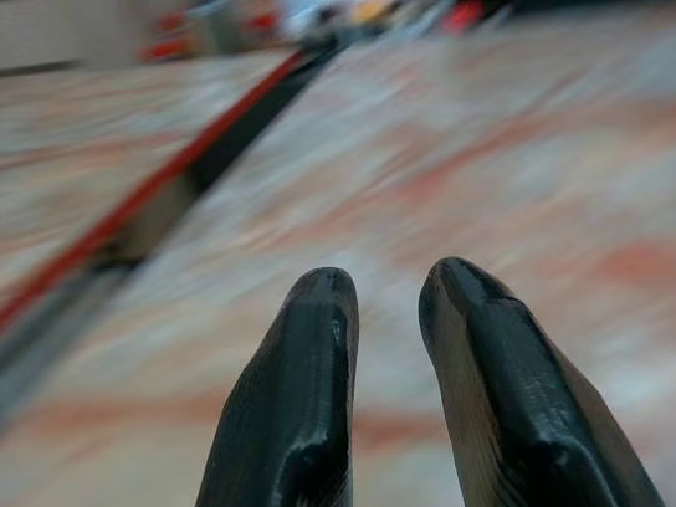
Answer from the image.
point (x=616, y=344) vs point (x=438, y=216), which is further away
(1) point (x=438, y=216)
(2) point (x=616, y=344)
1
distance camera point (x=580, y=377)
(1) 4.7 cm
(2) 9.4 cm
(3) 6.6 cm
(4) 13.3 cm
3
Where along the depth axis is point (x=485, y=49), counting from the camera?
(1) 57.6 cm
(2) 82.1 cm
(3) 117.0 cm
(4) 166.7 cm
2
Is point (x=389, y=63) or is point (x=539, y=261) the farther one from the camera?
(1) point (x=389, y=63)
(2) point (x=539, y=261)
1
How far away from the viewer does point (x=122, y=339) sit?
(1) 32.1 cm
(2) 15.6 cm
1
